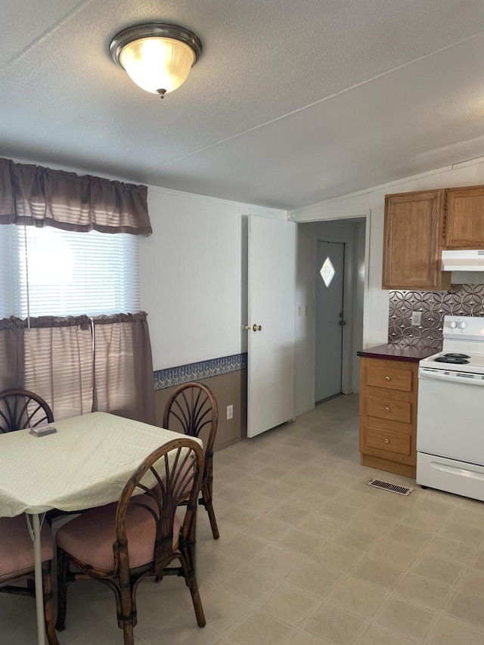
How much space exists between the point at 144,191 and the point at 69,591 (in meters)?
2.39

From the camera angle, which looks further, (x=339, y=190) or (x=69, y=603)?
(x=339, y=190)

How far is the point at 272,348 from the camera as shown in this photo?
175 inches

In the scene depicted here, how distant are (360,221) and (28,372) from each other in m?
4.07

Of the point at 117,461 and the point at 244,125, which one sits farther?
the point at 244,125

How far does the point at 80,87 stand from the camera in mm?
1937

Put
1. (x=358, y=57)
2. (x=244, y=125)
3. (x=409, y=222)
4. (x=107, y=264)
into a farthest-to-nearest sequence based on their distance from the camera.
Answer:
(x=409, y=222) → (x=107, y=264) → (x=244, y=125) → (x=358, y=57)

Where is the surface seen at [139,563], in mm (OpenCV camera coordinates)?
(-394, 927, 1814)

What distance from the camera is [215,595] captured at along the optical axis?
88.0 inches

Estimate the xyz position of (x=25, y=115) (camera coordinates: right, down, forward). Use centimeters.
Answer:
(-98, -94, 214)

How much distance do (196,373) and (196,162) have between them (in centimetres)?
164

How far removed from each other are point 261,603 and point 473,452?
1.77 metres

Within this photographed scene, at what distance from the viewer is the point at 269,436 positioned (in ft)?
14.6

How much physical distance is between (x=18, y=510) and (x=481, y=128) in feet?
10.7

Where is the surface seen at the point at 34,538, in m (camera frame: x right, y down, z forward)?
(-0.76, 0.79, 1.74)

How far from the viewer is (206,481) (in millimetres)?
2584

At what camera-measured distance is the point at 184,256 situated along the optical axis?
3.68 meters

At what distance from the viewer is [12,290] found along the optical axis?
8.52 feet

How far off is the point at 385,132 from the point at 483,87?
0.60 meters

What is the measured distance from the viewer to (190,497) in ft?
6.36

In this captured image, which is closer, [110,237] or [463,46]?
[463,46]

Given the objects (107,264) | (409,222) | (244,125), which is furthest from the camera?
(409,222)

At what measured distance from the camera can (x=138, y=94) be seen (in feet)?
6.68
